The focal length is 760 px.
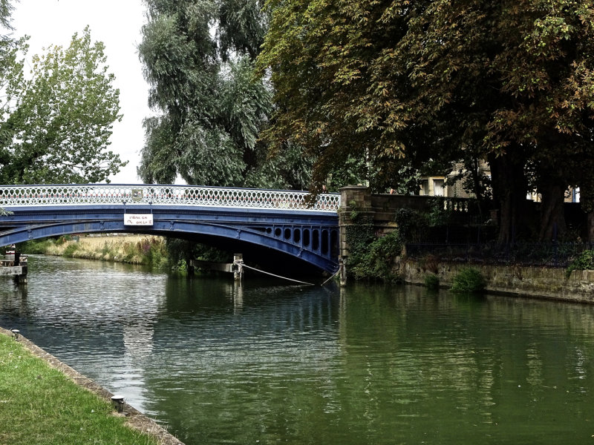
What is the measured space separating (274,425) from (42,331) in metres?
9.24

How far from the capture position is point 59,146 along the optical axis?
111 feet

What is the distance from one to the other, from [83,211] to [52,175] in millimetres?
8896

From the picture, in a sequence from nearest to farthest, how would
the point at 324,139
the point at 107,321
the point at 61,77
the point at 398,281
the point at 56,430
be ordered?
the point at 56,430 → the point at 107,321 → the point at 324,139 → the point at 398,281 → the point at 61,77

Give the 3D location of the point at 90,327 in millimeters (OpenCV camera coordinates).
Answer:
(-4330, 2208, 16016)

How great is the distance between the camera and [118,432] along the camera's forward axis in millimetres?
5879

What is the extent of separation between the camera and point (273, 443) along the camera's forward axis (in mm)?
6746

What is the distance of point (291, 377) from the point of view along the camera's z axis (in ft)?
32.7

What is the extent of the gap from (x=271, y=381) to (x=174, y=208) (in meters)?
18.2

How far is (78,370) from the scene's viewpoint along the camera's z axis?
34.7ft

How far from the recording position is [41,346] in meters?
13.1

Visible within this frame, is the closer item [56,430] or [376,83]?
[56,430]

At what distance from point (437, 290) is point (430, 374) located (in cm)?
1480

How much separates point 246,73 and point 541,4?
62.0 ft

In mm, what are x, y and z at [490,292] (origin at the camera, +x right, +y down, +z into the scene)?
(5770, 2093, 22734)

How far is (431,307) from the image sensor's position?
62.7ft

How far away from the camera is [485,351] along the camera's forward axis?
12.1 metres

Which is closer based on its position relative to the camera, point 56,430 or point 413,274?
point 56,430

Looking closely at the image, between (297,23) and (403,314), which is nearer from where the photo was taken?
(403,314)

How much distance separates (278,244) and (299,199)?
6.45 ft

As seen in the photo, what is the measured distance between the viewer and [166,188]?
91.4 ft

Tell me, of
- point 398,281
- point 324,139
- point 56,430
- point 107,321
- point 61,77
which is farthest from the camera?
point 61,77

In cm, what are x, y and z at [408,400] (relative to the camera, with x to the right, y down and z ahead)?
(125, 199, 852)
